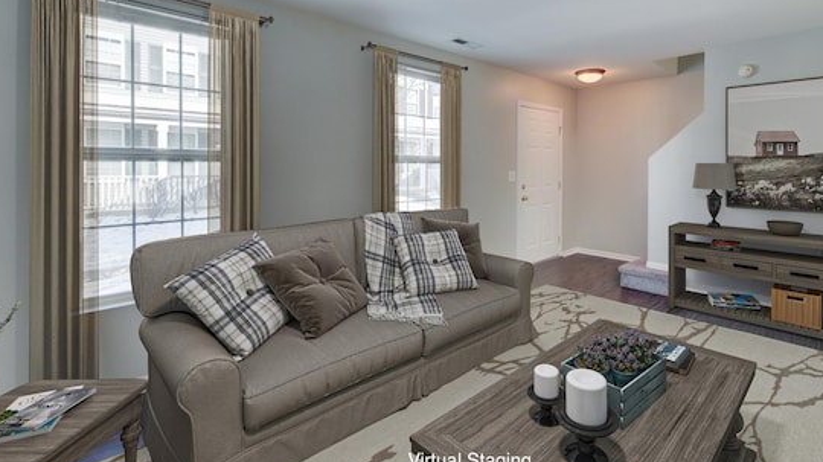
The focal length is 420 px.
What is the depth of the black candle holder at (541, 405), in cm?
143.3
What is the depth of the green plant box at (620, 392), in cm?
150.9
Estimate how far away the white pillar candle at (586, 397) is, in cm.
122.9
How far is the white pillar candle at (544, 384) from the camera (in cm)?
142.7
